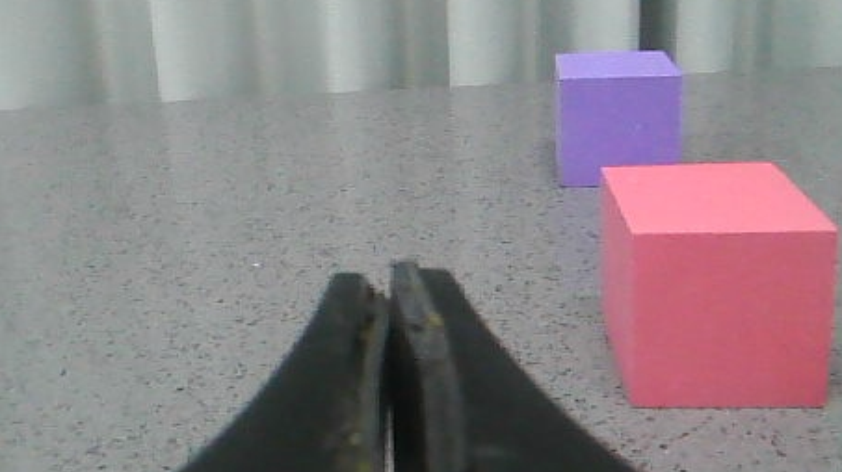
Query: gripper aperture needed for the red-pink cube in cm? Leave out the unit.
Result: 7.5
Query: Tell me the distance from the viewpoint to the red-pink cube. I need it in cm. Leave out the unit.
Result: 27.5
